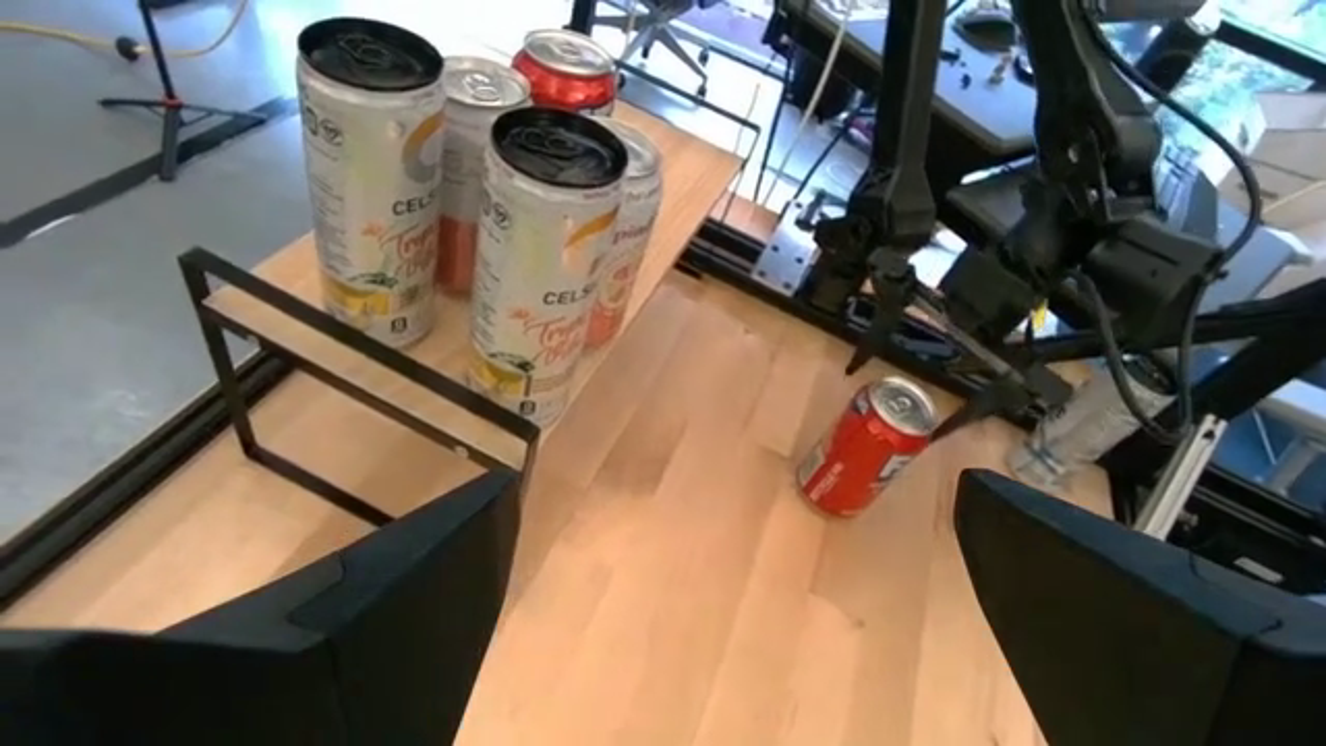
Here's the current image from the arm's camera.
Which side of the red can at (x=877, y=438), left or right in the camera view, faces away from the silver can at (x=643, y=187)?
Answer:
right
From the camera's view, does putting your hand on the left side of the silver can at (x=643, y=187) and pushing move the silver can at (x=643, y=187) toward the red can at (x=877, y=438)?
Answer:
yes
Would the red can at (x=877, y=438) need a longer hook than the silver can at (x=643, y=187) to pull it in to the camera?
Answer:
yes
